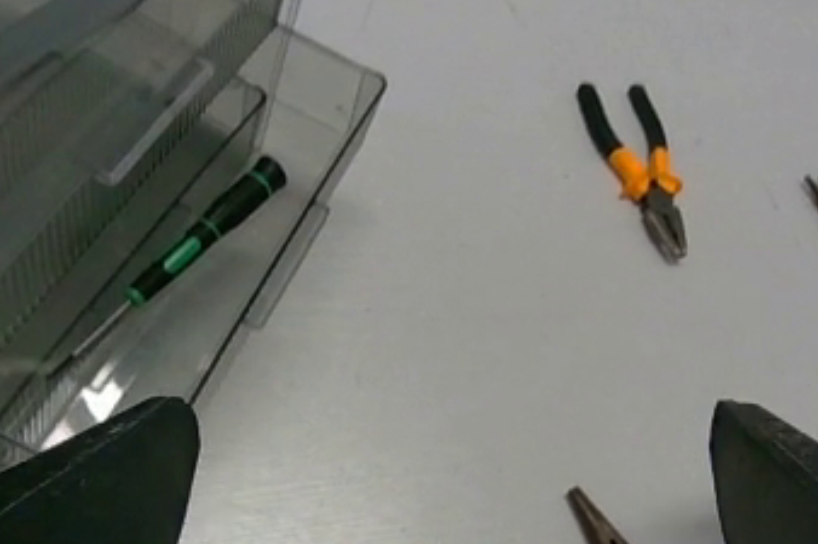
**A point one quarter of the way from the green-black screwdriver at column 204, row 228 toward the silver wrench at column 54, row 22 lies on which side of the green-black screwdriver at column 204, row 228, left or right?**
left

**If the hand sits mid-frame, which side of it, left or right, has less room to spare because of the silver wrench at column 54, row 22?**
left

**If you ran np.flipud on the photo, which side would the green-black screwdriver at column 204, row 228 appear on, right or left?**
left

